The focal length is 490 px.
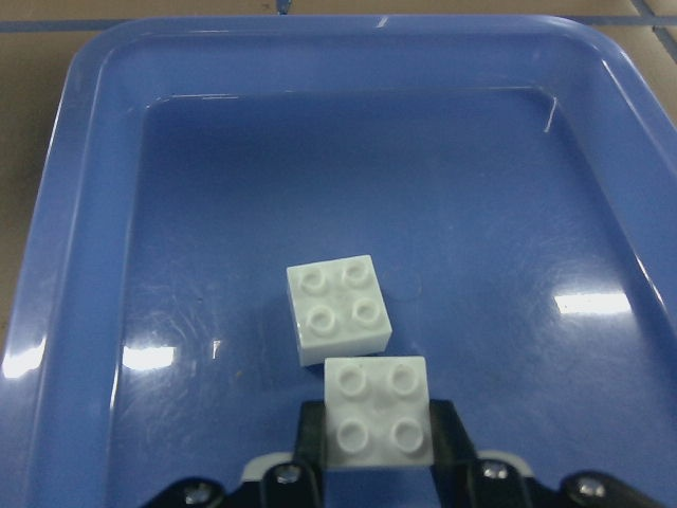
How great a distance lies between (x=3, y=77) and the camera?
251 mm

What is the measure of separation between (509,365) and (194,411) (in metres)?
0.116

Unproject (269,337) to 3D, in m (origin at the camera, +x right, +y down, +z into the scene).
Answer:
(-0.029, 0.033, 0.185)

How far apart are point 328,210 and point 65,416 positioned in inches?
4.93

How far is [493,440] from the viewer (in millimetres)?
171

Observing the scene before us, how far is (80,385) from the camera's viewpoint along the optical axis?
0.164 metres

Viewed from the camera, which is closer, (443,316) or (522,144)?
(443,316)

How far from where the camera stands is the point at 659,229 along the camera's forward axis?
21.0 cm

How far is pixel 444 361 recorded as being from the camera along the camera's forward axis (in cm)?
18.5

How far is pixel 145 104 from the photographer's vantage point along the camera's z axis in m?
0.242

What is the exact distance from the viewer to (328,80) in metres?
0.253

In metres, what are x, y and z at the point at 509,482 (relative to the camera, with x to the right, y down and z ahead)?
(0.036, 0.050, 0.106)

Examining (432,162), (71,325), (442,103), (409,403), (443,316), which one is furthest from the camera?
(442,103)

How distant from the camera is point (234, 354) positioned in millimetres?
181

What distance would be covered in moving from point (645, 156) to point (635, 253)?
4.4 cm

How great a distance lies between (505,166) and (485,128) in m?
0.026

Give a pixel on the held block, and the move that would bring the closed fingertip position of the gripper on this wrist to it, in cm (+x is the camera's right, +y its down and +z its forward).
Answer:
[378, 412], offset (-0.1, -1.2, -1.5)

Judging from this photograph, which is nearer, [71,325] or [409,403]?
[409,403]

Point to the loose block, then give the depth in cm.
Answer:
[336, 310], 17.1 cm
